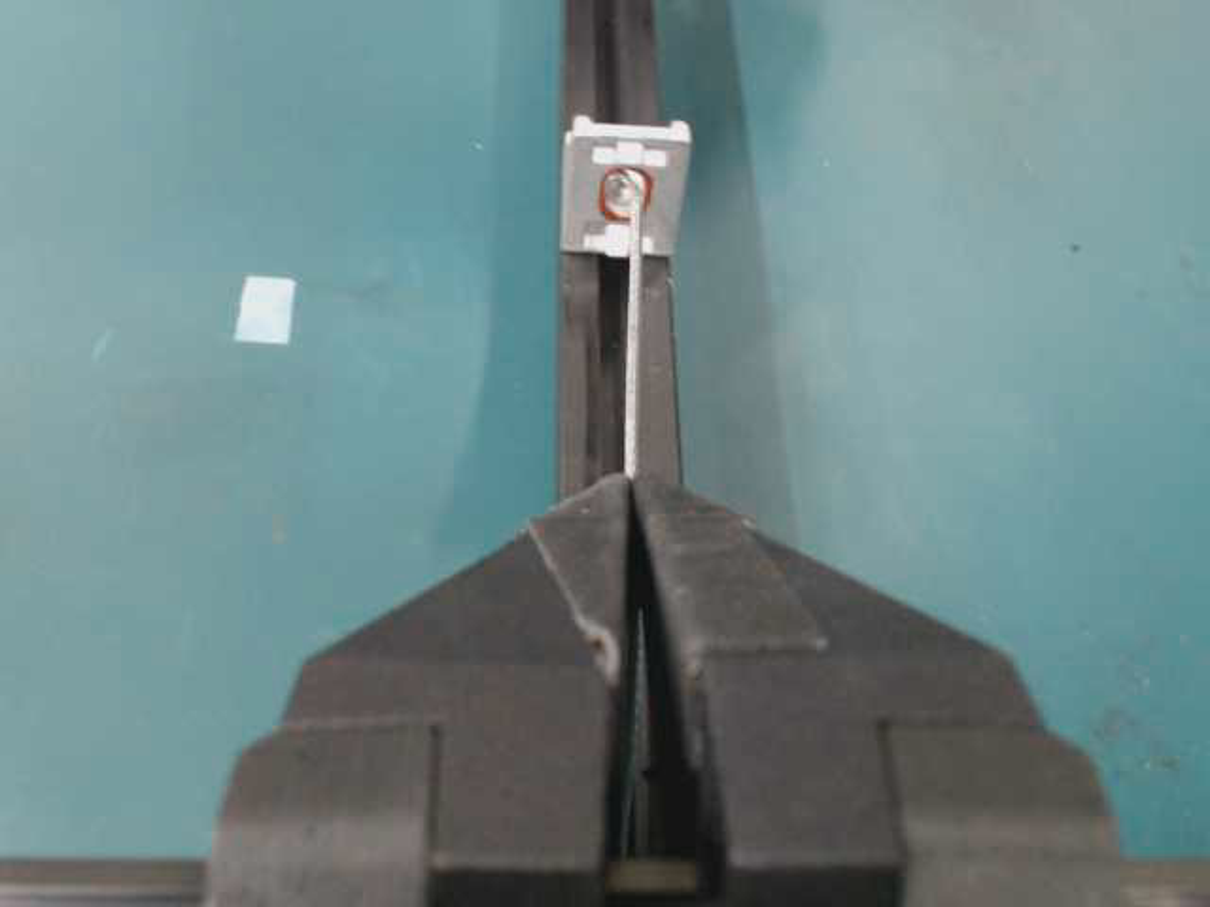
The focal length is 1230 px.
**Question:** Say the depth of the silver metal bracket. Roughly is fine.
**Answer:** 20 centimeters

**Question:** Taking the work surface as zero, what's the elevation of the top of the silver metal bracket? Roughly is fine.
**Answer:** 6 centimeters

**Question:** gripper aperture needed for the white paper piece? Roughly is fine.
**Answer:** 1 centimeter

